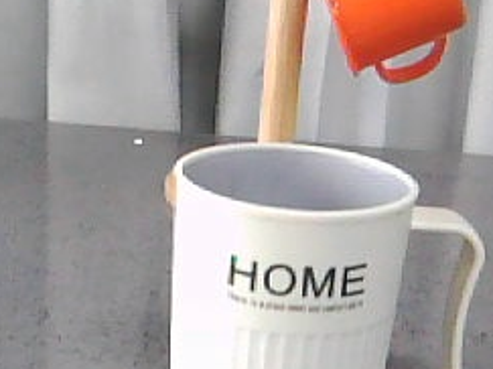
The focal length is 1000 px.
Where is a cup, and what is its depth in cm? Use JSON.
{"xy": [289, 230], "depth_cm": 30.6}
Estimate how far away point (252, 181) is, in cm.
37.8
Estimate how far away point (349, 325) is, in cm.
32.2
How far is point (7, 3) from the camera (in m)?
0.77
